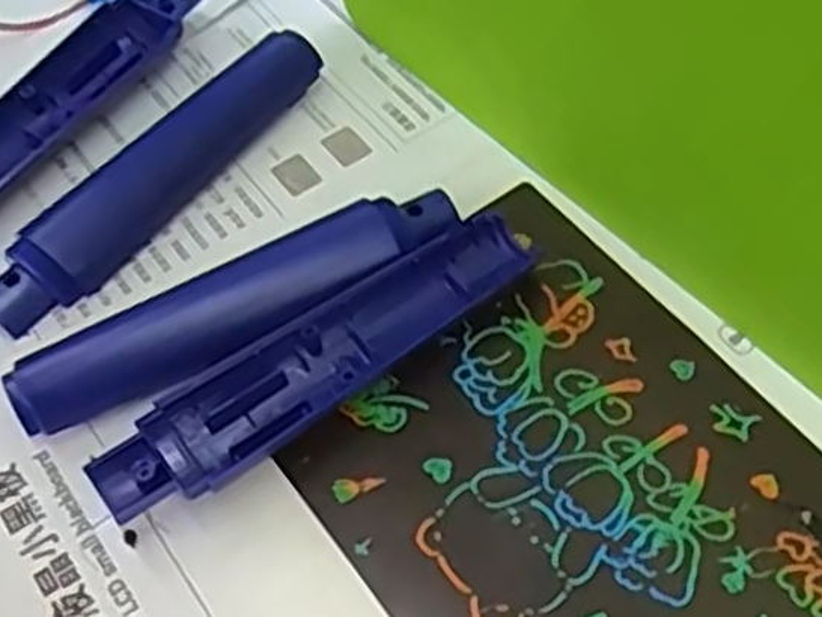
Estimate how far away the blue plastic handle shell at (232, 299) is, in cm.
37.3
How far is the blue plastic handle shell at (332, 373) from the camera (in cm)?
36.0
